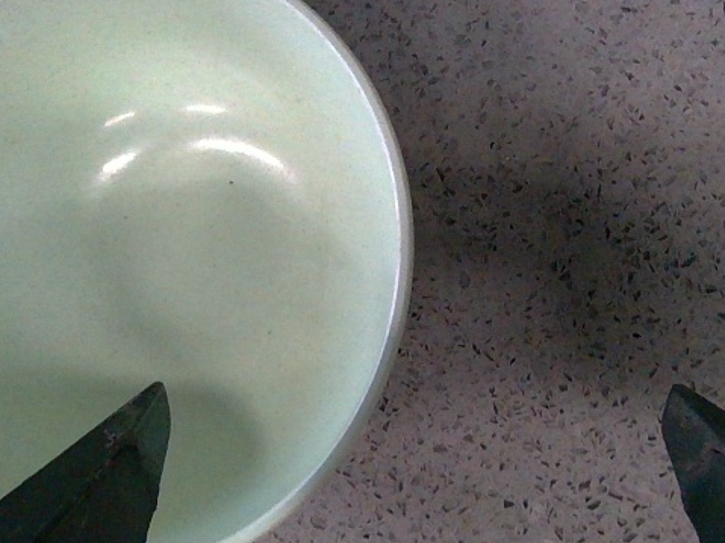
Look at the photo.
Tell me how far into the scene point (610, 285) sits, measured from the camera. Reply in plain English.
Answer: The estimated depth of point (610, 285) from the camera is 15.5 centimetres.
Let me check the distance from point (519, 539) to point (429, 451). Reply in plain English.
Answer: The distance from point (519, 539) to point (429, 451) is 3.1 centimetres.
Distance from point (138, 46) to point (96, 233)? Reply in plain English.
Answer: The estimated distance from point (138, 46) to point (96, 233) is 5.9 centimetres.
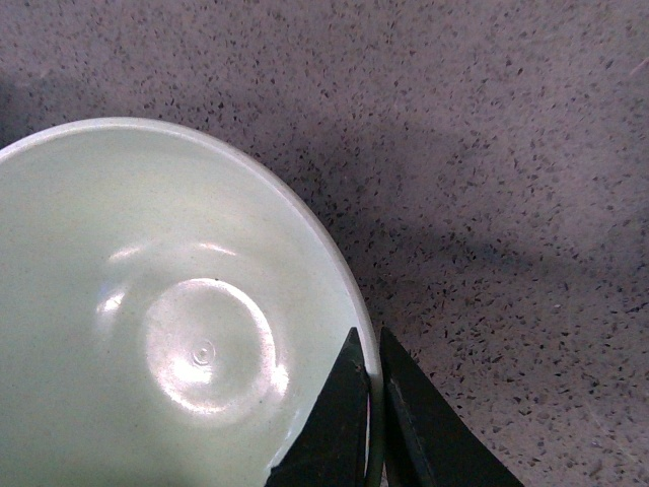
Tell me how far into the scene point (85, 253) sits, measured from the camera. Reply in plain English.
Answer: The estimated depth of point (85, 253) from the camera is 13.3 centimetres.
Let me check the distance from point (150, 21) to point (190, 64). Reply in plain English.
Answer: The distance from point (150, 21) to point (190, 64) is 3.2 centimetres.
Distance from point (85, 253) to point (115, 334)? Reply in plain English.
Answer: The estimated distance from point (85, 253) to point (115, 334) is 3.1 centimetres.
